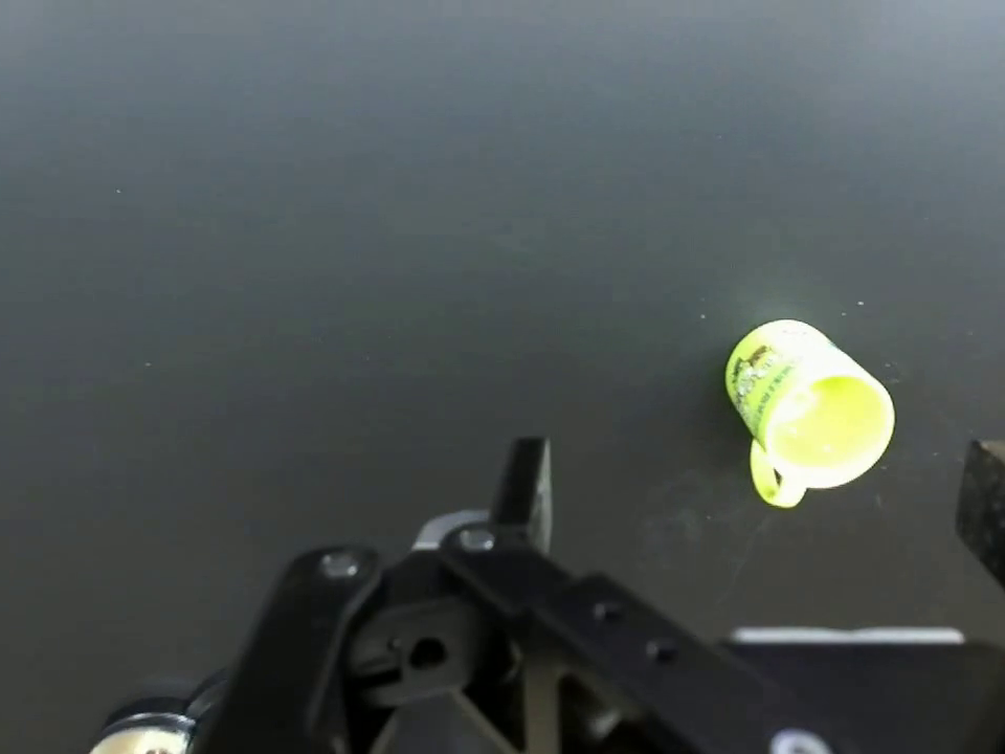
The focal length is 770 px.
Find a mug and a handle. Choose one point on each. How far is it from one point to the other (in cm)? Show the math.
Mug: pixel (828, 404), depth ≈ 53.0 cm
Handle: pixel (782, 490), depth ≈ 54.4 cm
Gap across the image ≈ 6.8 cm
Depth gap = 54.4 − 53.0 = 1.4 cm
Total distance = √(gap across the image² + depth gap²) = √(6.8² + 1.4²) = 6.9 cm
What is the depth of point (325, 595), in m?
0.101
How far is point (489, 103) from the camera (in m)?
0.476
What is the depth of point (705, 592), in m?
0.668
